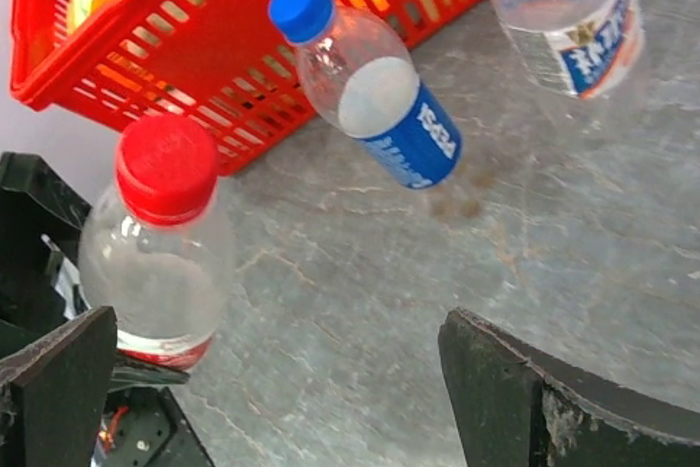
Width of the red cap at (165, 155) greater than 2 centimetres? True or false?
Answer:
true
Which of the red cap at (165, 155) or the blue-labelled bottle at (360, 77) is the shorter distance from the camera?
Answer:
the red cap
